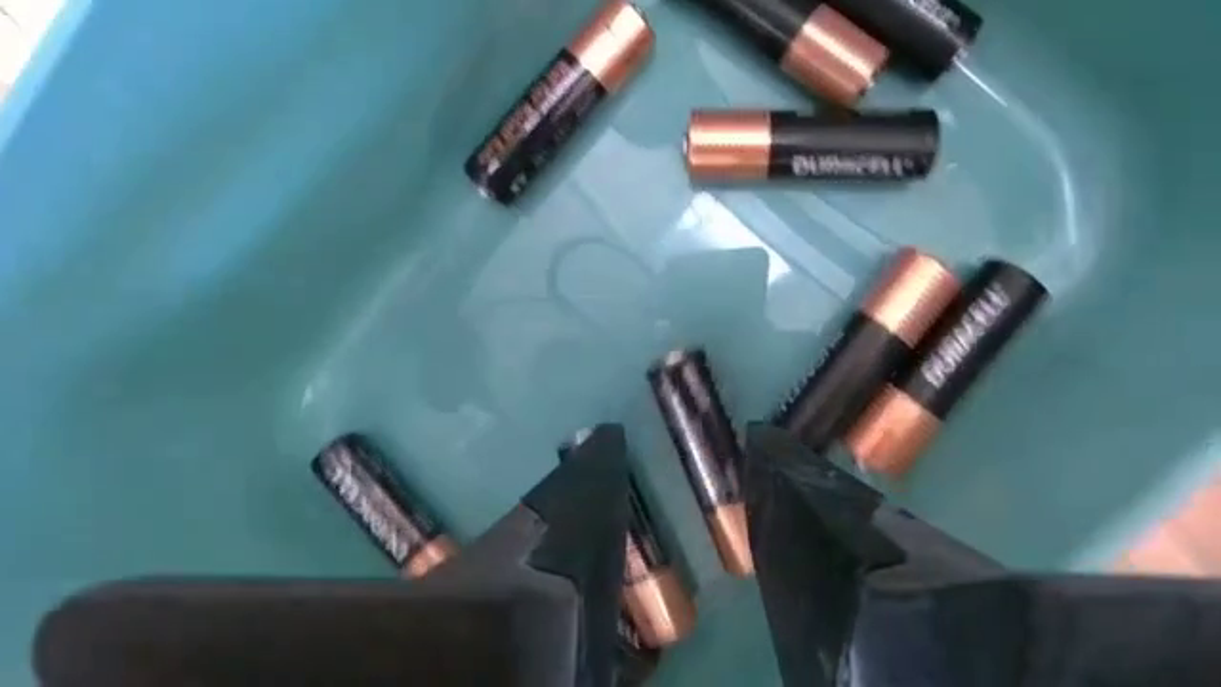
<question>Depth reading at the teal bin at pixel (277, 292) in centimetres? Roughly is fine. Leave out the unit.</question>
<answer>13</answer>
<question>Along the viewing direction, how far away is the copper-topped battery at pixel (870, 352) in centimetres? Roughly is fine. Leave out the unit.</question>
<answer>12</answer>
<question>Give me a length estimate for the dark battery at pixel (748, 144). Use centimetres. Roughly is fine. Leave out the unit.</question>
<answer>5</answer>
